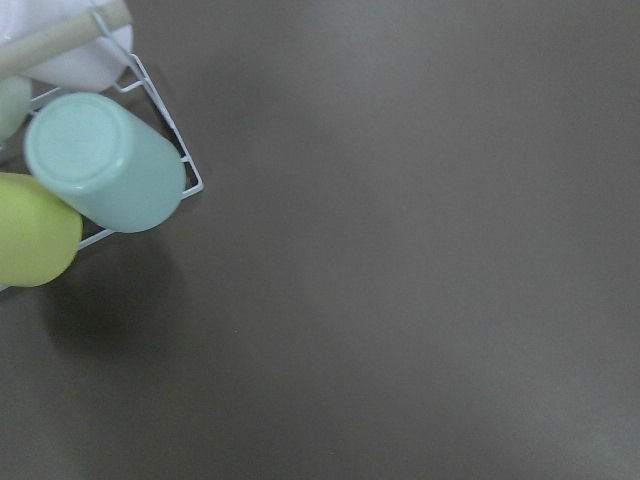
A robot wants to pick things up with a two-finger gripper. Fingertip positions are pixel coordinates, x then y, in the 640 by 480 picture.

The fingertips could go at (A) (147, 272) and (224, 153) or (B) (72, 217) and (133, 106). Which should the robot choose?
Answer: B

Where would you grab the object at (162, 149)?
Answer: [[68, 224], [147, 105]]

